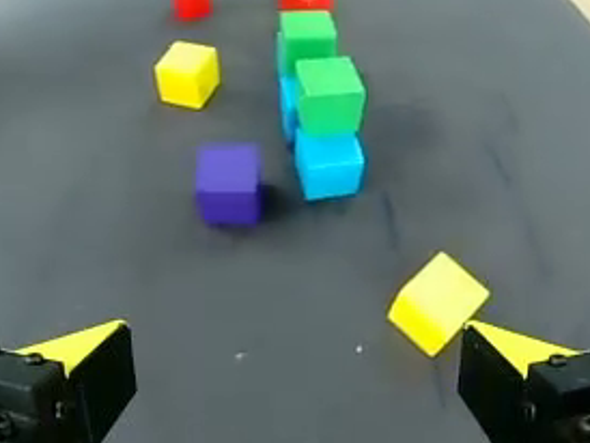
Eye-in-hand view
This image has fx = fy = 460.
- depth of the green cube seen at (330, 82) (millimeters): 225
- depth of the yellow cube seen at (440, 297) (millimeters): 184
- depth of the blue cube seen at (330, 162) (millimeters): 232
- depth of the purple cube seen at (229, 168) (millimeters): 224
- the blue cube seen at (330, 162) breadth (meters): 0.04
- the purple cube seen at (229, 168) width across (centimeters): 3
